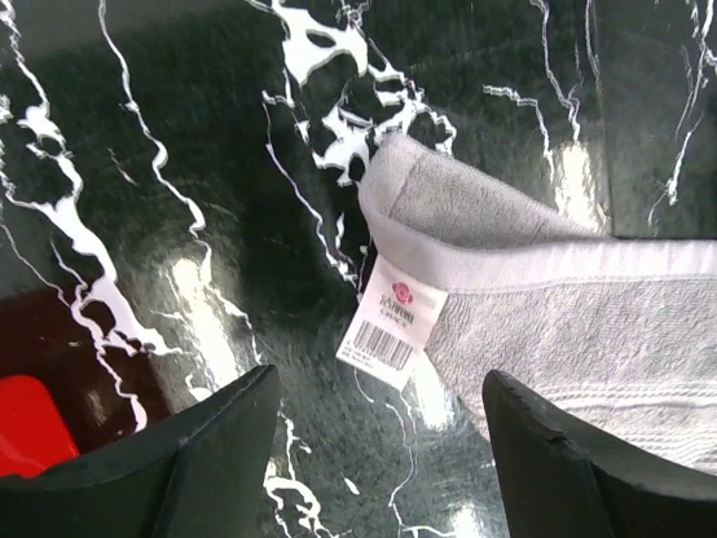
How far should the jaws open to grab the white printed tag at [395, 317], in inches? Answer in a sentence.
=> Edge to edge, the white printed tag at [395, 317] spans 1.2 in.
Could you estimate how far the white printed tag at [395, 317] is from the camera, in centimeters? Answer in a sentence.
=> The camera sees the white printed tag at [395, 317] at a depth of 20.0 cm.
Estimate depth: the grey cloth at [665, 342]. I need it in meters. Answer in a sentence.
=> Looking through the camera, the grey cloth at [665, 342] is about 0.224 m away.
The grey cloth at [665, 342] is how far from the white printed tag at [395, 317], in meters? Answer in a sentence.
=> The distance of the white printed tag at [395, 317] from the grey cloth at [665, 342] is about 0.124 m.
